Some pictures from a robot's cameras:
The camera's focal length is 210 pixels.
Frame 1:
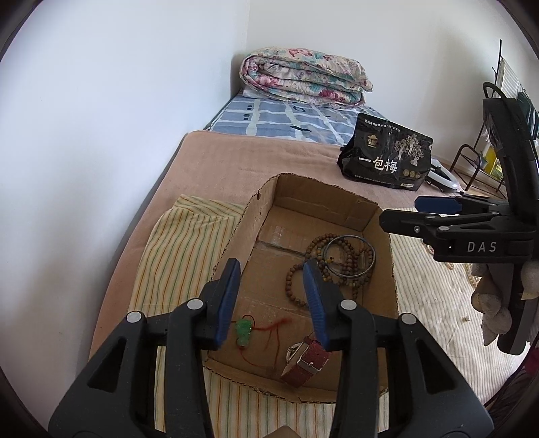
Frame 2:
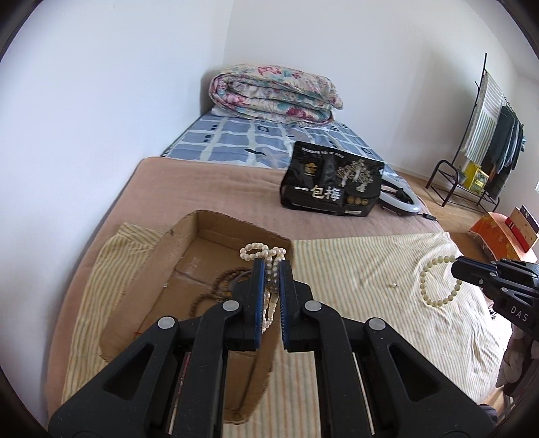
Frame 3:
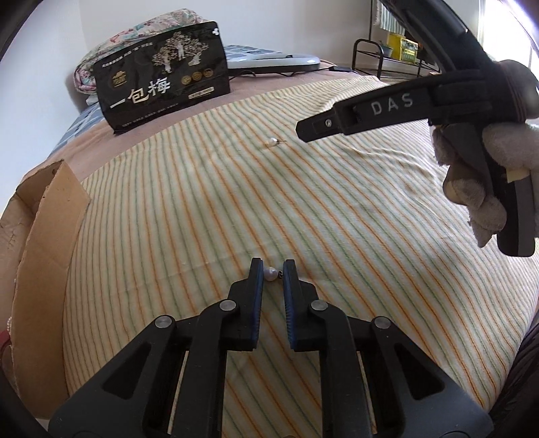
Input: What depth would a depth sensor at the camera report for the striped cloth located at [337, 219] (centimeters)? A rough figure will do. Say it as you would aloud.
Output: Fifteen centimetres
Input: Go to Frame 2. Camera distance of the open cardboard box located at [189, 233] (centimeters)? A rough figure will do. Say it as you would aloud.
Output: Thirty-one centimetres
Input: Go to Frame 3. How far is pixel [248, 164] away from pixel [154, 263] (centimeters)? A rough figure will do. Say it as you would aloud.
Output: Twelve centimetres
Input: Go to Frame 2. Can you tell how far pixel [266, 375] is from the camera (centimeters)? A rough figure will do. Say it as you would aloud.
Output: Sixteen centimetres
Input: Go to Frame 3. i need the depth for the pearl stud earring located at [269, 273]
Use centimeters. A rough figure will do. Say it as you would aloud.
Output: Twelve centimetres
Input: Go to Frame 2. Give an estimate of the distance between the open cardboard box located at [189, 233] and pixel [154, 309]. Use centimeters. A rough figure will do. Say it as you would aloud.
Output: Thirteen centimetres
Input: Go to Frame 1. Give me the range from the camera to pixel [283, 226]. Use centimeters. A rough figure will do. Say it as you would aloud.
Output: Thirty centimetres
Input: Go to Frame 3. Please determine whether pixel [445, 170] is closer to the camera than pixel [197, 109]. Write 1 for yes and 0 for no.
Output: 1
